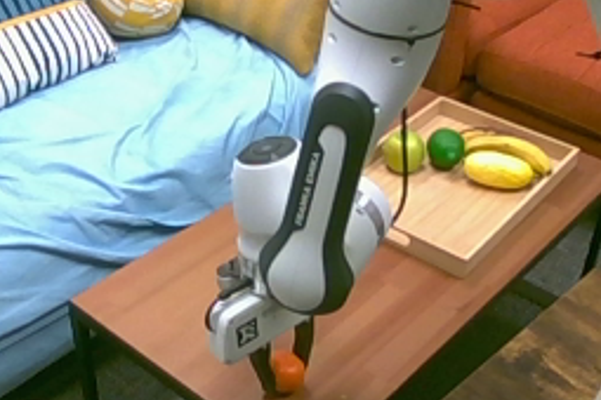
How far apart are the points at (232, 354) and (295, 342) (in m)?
0.13
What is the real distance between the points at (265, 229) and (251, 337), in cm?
15.0
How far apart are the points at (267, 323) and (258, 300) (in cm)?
4.1
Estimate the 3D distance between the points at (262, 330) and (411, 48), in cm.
41.1
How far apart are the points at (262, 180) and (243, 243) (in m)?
0.10
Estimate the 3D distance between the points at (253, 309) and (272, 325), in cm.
4.7
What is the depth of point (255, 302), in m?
1.08
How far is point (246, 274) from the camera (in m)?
1.07
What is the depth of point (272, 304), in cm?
110.4
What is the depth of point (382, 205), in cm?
100.8
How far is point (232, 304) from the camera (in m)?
1.07
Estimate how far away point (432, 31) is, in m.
0.86
